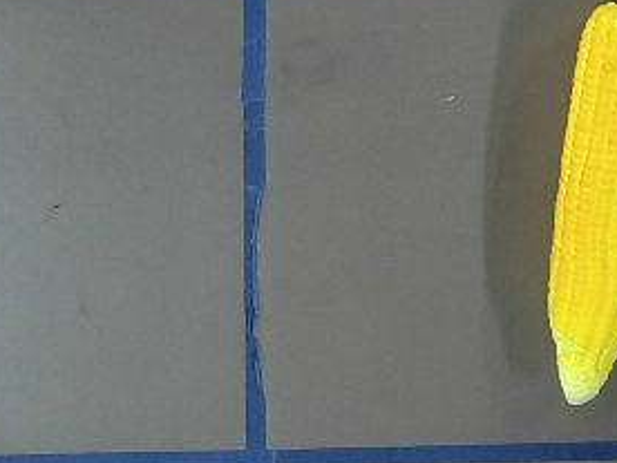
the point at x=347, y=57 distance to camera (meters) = 0.470
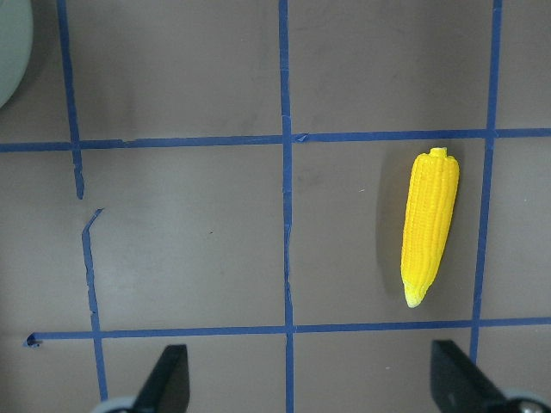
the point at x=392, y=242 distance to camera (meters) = 0.491
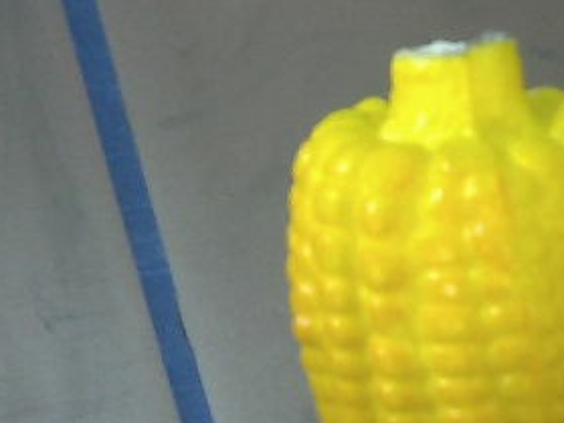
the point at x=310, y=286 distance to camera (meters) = 0.118
